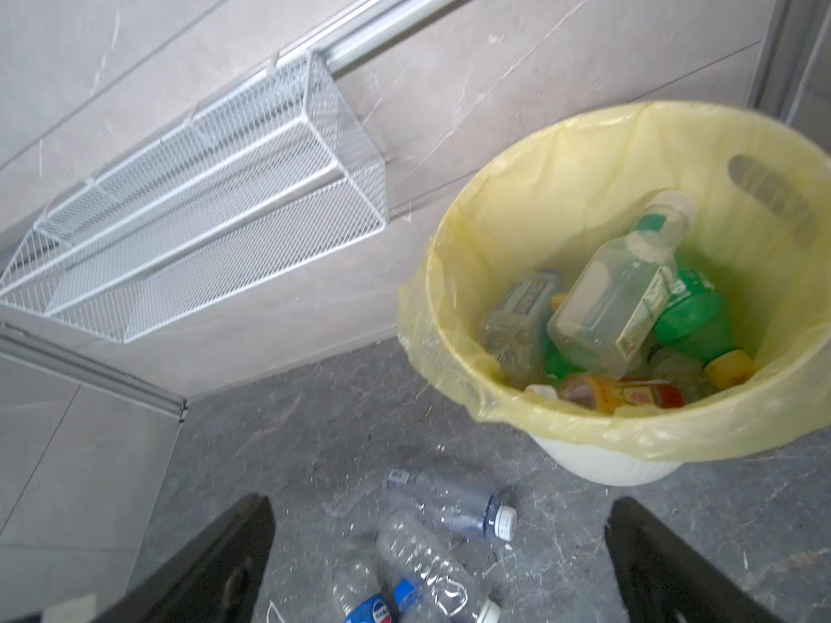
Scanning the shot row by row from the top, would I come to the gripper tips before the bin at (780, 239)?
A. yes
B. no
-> B. no
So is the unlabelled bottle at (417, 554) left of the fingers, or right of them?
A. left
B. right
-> A. left
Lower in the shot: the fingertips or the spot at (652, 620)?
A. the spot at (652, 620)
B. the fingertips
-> A. the spot at (652, 620)
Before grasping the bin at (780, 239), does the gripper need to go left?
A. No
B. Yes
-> A. No
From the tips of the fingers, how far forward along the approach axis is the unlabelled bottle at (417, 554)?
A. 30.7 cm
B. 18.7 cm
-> B. 18.7 cm
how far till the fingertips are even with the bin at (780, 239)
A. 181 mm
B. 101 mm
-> A. 181 mm
